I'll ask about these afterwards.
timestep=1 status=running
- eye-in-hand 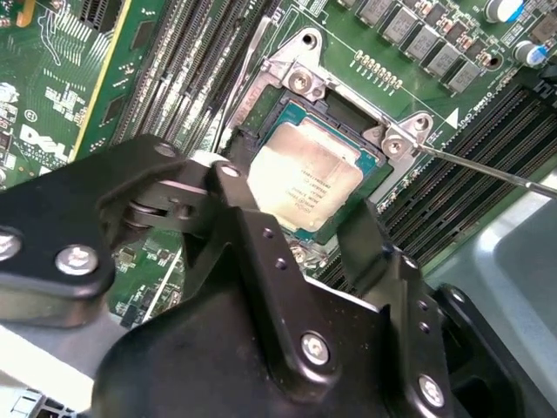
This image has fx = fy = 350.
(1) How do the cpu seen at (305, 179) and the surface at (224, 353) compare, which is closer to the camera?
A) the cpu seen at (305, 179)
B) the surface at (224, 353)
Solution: B
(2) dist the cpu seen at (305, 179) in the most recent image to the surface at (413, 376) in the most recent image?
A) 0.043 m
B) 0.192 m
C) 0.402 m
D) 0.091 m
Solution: D
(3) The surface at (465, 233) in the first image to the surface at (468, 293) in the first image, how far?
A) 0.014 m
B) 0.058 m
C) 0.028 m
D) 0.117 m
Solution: C
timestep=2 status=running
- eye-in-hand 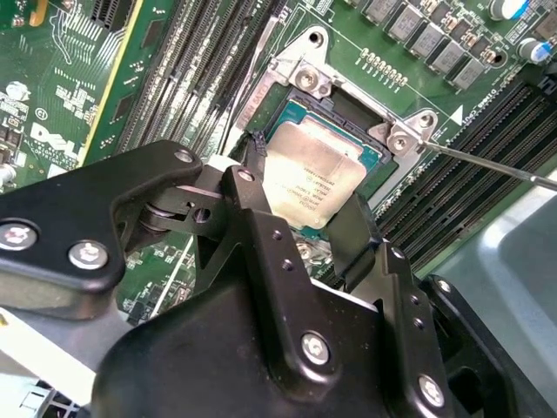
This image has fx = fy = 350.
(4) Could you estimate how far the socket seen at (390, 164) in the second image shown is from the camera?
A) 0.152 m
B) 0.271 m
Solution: A
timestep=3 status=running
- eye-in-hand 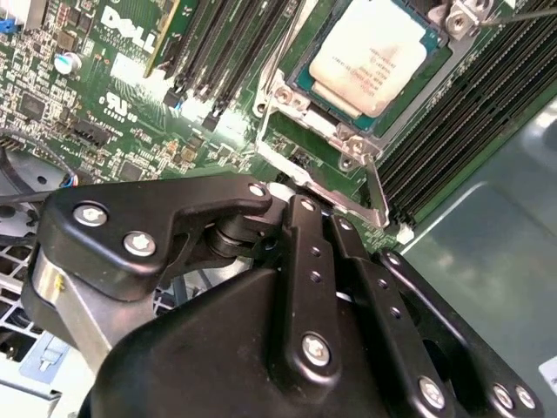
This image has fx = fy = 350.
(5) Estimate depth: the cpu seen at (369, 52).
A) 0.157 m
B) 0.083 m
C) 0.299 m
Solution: A
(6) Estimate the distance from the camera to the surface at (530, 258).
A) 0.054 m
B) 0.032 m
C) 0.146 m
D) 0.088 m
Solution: C
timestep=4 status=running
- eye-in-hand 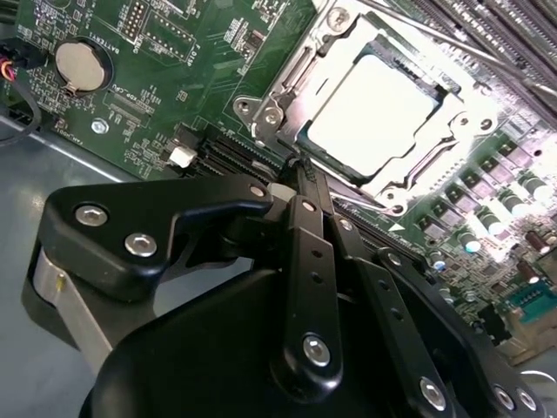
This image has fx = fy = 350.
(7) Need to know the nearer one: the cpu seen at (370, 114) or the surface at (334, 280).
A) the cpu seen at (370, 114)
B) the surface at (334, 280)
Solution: B
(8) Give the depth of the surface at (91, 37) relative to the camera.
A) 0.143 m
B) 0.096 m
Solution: A
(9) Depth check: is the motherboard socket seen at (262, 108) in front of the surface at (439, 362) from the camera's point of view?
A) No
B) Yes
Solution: A
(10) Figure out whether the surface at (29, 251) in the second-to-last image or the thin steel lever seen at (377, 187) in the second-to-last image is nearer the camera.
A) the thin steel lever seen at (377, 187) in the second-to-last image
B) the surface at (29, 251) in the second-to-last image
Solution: A
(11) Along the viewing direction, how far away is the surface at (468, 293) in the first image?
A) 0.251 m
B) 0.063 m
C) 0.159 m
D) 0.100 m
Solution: C
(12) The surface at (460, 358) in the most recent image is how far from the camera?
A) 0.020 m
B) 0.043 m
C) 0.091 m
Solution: C
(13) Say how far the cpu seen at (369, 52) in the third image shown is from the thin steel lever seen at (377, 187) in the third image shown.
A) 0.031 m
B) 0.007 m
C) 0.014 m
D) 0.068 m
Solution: D
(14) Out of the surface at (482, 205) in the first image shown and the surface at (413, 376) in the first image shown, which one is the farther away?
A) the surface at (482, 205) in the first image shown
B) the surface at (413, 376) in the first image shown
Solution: A
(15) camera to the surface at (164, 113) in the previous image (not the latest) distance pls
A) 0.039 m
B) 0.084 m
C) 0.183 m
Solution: C
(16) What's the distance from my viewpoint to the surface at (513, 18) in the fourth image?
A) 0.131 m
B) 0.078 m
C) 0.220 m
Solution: A
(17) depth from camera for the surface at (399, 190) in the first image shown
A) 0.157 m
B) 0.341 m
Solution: A
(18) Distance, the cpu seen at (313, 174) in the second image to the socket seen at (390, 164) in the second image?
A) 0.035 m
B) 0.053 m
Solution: A
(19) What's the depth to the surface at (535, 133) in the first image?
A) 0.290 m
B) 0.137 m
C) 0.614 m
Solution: B
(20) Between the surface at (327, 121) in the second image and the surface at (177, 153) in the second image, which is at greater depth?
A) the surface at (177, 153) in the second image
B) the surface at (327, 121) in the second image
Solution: B
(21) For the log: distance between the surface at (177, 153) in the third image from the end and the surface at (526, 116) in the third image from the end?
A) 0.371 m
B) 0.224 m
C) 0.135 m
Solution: C
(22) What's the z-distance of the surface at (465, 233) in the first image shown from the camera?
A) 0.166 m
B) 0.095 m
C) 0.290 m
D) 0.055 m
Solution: A
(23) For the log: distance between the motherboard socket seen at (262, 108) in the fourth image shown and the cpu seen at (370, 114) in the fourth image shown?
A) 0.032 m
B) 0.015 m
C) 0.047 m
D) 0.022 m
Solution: C
